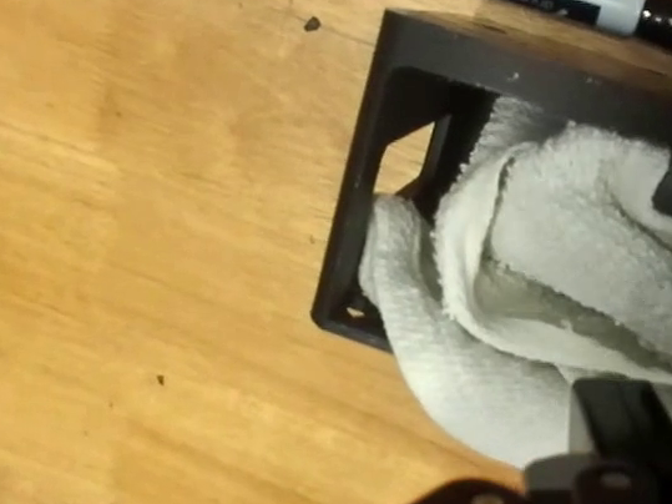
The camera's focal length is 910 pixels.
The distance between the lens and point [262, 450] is 397 mm.
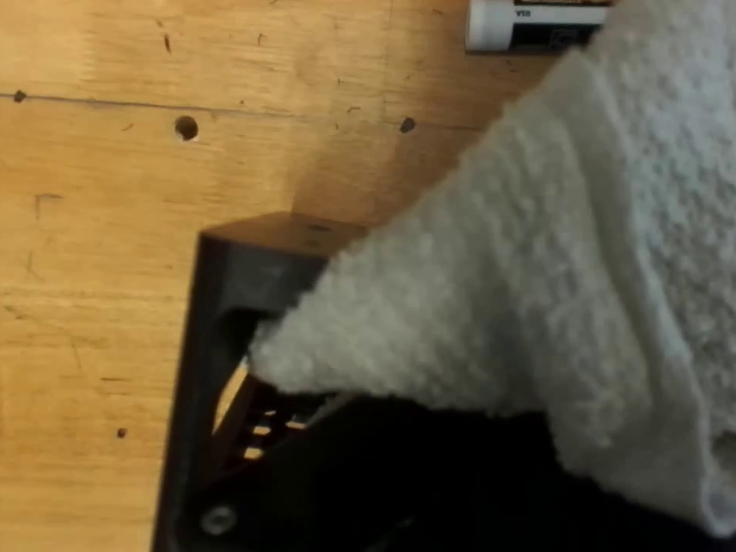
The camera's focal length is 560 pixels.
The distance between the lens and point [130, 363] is 245 mm.
